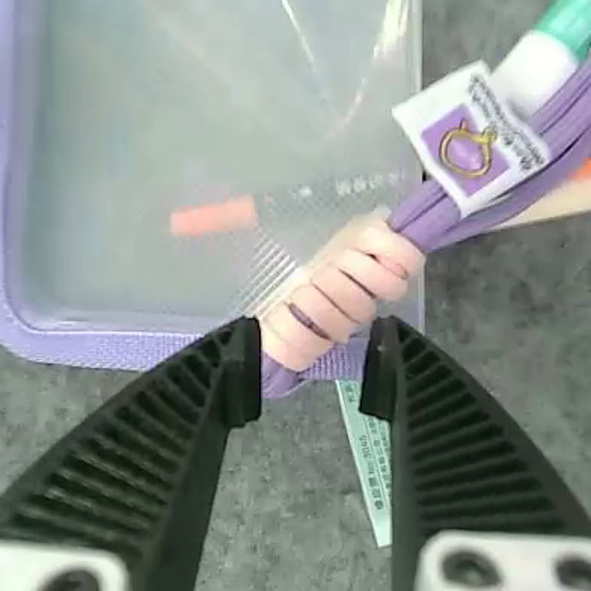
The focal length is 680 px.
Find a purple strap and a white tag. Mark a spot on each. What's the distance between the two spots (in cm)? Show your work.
Purple strap: pixel (584, 109), depth ≈ 16.9 cm
White tag: pixel (471, 139), depth ≈ 15.3 cm
Offset in the image plane ≈ 3.3 cm
Depth offset = 16.9 − 15.3 = 1.6 cm
Distance = √(offset in the image plane² + depth offset²) = √(3.3² + 1.6²) = 3.7 cm
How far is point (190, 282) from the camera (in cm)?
20.5
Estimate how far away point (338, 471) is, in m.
0.200
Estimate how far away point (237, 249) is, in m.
0.205
